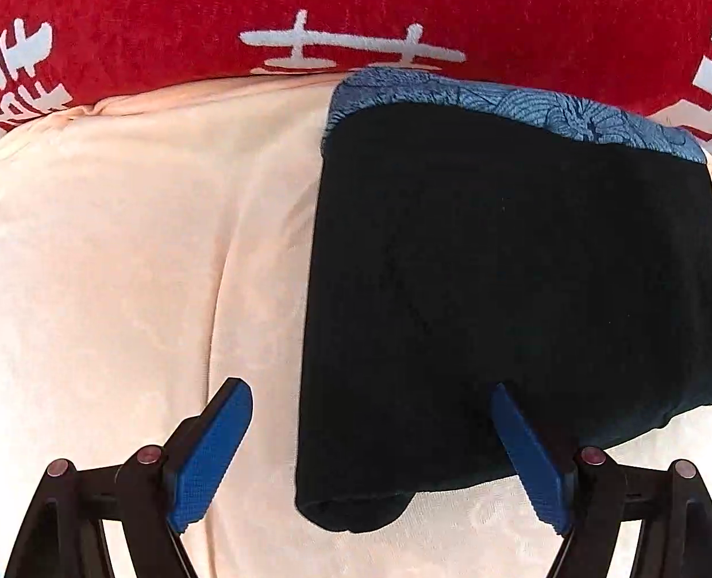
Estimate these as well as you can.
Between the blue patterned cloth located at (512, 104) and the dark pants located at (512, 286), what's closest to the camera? dark pants
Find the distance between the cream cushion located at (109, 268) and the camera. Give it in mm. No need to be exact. 198
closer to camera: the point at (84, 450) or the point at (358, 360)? point at (358, 360)
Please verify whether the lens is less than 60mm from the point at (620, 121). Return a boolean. false
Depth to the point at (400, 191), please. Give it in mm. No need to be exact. 135
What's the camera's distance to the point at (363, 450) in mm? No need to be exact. 109
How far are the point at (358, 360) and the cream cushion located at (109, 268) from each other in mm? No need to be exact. 189
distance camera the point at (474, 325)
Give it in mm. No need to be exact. 122
